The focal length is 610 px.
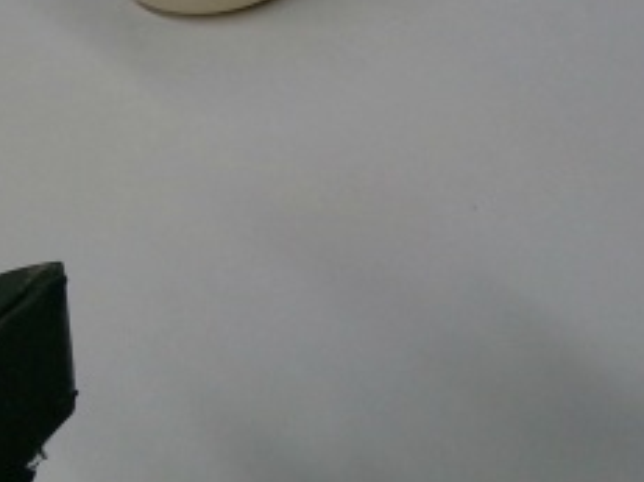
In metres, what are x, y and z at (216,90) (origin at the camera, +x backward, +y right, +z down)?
(-0.253, -0.045, -0.063)

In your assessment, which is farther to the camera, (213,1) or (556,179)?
(213,1)

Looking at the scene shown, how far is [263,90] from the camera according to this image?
0.25 meters

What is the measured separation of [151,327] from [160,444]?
0.04 metres

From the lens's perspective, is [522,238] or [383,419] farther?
[522,238]

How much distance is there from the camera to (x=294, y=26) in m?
0.28

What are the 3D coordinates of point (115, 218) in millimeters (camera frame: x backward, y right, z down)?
(-212, -73, -8)

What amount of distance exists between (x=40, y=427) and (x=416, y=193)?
15.6 cm

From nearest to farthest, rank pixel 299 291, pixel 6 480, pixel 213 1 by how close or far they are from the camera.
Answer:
pixel 6 480 → pixel 299 291 → pixel 213 1

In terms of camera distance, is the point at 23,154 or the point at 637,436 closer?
the point at 637,436

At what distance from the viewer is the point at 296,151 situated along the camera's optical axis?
0.23 meters

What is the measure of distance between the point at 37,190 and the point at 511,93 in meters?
0.19

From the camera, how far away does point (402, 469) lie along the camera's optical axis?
0.504 feet

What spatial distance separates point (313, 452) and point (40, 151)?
0.16m

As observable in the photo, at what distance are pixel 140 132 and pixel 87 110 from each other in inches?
1.16

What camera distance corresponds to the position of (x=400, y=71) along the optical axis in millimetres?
256

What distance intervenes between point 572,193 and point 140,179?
15.3 cm

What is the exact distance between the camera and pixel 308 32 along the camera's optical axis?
27.7cm

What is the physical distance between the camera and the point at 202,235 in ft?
0.67

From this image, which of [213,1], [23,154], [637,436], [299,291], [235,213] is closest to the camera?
[637,436]

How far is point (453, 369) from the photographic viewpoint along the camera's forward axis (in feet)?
0.56

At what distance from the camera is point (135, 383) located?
17.3 centimetres

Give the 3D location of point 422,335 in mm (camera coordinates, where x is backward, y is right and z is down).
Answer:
(-177, 29, 27)
